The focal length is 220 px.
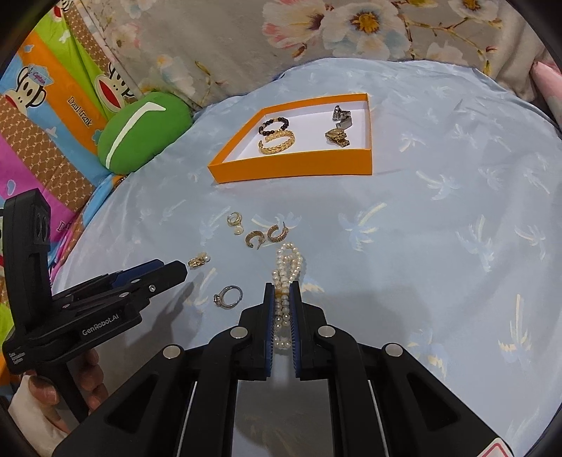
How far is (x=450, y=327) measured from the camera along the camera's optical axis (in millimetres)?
99

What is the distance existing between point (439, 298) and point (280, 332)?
4.26 inches

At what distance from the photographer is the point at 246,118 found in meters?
0.44

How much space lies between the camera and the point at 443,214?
0.493 feet

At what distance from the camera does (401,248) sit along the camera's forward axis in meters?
0.15

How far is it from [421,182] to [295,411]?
22.0cm

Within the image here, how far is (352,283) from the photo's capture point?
14.6 centimetres

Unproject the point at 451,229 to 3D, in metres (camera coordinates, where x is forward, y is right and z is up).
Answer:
(0.139, 0.138, 0.006)

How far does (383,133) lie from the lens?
25.3 centimetres

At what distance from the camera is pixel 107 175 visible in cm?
54.1

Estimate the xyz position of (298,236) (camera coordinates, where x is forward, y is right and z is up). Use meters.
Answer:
(0.188, 0.014, 0.000)

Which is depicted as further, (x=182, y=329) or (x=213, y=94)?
(x=213, y=94)

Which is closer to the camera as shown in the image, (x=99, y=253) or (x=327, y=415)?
(x=327, y=415)

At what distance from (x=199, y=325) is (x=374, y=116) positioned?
368mm

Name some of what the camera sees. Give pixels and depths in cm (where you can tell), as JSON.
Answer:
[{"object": "orange box", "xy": [292, 165], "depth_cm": 23.1}, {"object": "pearl bracelet", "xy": [289, 262]}, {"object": "blue palm-print bedsheet", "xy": [439, 218], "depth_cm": 15.0}, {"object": "black bead bracelet", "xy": [273, 126]}, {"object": "gold chain bracelet", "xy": [276, 143]}]

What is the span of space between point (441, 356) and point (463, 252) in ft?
0.27

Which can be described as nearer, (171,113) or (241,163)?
(241,163)

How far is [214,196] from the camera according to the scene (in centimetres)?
27.6
